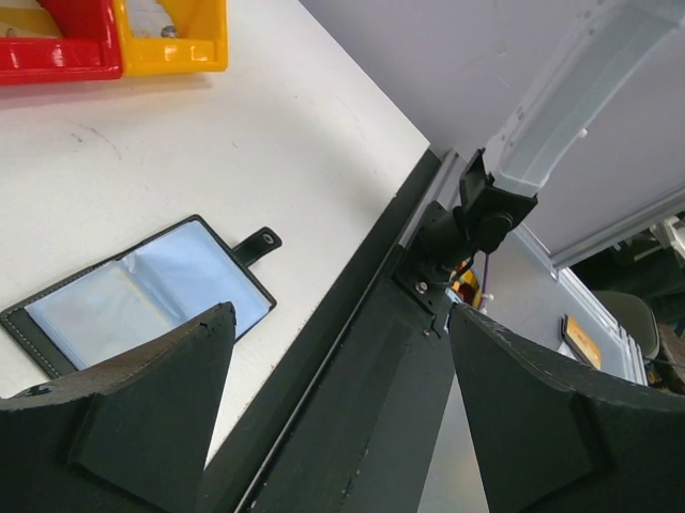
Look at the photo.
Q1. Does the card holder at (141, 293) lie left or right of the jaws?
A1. left

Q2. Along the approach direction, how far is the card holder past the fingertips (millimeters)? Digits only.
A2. 84

